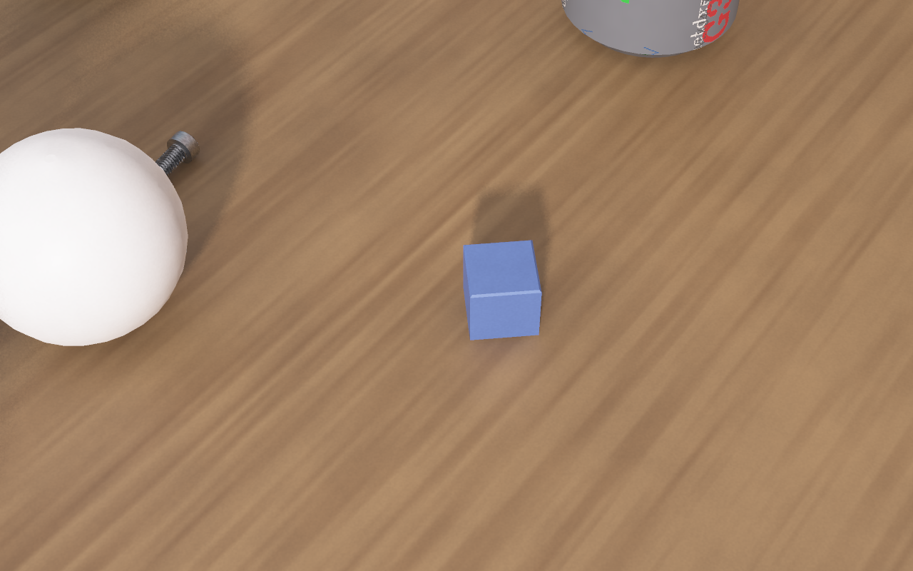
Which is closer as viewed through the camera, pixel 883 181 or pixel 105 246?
pixel 105 246

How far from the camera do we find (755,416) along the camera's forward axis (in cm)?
33.1

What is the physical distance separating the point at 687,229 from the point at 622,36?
0.077m

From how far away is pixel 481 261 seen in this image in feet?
1.119

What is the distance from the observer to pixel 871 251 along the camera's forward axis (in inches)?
14.49

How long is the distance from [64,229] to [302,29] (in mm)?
155

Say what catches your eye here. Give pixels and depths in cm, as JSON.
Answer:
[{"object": "cube", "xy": [501, 290], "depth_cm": 33.4}]

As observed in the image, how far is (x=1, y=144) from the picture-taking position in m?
0.400

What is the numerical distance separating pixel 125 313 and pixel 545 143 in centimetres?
14.4

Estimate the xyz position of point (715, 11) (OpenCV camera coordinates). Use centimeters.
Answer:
(8.3, -8.8, 41.1)

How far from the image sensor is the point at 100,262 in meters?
0.310

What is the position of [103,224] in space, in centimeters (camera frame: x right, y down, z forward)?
(-8.6, -1.5, 31.0)

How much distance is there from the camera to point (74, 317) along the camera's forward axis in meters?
0.316

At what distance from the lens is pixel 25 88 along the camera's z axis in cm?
41.7

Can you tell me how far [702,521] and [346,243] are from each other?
0.131 meters

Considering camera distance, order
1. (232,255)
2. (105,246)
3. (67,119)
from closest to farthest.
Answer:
(105,246) < (232,255) < (67,119)

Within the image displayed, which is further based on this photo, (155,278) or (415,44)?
(415,44)

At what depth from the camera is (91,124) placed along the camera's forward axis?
40.5 centimetres
